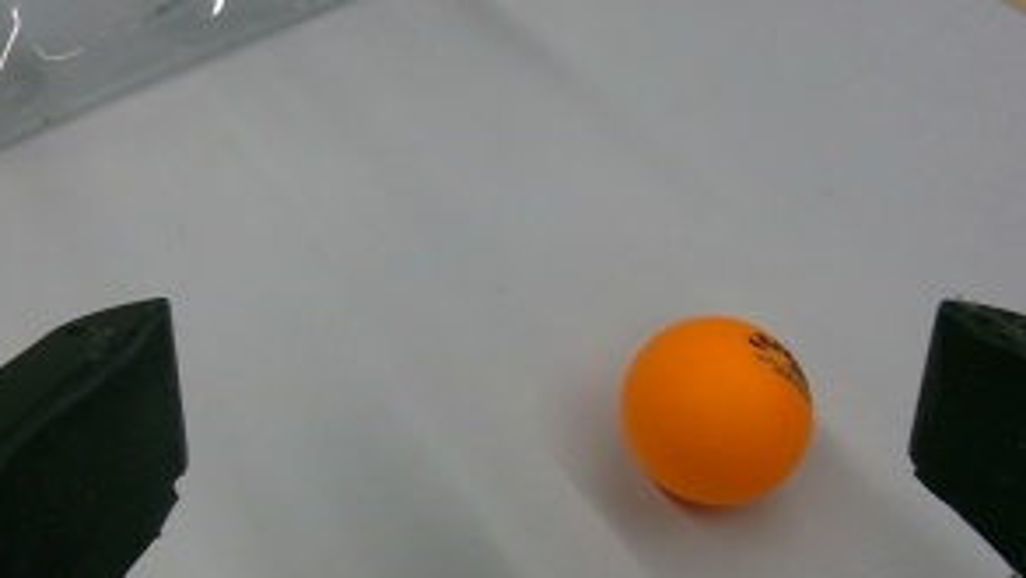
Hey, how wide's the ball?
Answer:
approximately 3.8 cm
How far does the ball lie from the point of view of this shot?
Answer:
approximately 14.9 cm
